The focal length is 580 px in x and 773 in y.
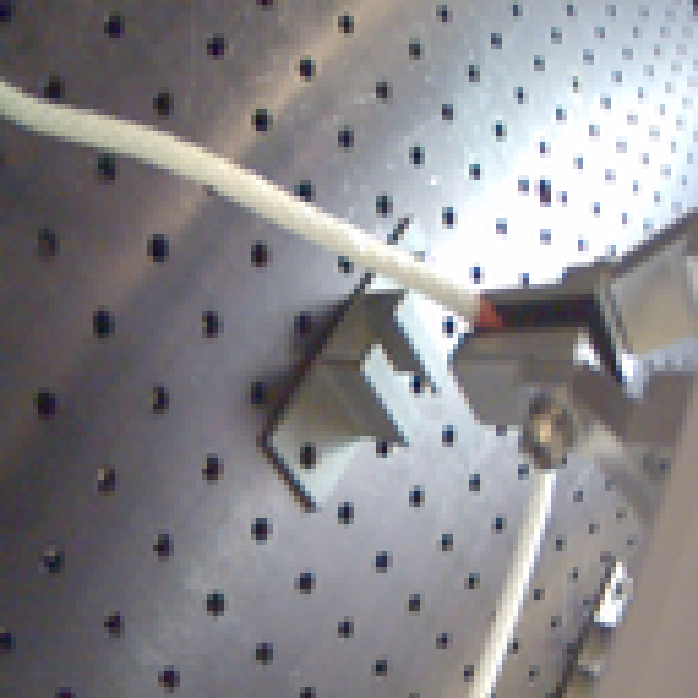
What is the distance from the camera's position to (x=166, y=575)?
0.17 metres

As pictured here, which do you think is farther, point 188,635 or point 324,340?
point 324,340

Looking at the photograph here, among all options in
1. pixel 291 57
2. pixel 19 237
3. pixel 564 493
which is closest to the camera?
pixel 19 237

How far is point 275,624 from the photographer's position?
196 millimetres

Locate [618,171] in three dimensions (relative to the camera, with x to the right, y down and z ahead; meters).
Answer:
(0.166, -0.086, 0.327)

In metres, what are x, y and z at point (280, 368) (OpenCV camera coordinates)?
(-0.025, 0.004, 0.195)

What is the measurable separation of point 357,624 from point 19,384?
0.464 ft

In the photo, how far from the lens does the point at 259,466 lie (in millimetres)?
191

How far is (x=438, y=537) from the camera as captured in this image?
24.1 centimetres

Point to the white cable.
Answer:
(204,166)

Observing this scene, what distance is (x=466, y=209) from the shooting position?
0.807 ft

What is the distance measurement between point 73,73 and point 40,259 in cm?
4.5

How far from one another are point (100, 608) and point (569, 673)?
27.2cm

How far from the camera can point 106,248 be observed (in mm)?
159

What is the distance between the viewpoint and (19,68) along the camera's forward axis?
0.14 meters

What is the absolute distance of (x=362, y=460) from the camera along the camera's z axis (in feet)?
0.71

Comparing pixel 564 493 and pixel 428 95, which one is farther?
pixel 564 493

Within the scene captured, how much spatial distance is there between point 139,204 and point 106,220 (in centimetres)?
1.1
